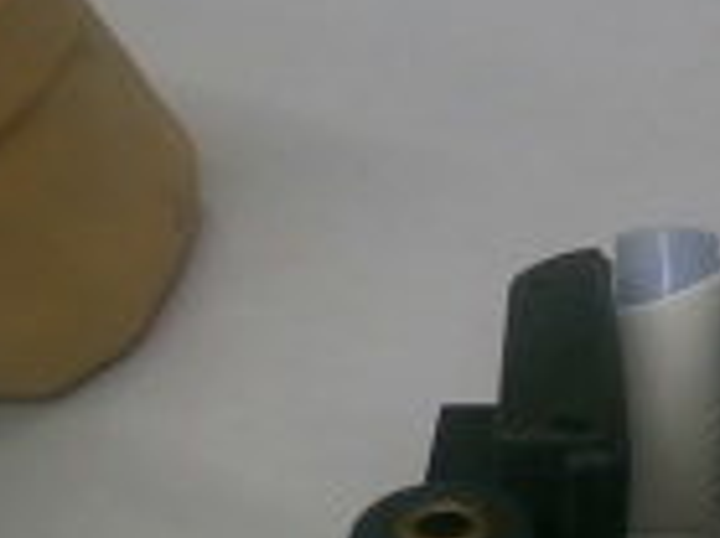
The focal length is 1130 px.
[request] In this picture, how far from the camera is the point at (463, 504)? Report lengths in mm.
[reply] ~69 millimetres
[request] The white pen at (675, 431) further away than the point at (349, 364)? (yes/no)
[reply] No
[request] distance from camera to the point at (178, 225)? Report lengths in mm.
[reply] ~261 millimetres
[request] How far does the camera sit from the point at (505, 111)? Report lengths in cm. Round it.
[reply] ~28 centimetres
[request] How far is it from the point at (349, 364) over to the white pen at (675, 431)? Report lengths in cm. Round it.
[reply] ~14 centimetres
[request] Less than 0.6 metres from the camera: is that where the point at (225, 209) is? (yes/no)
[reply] Yes
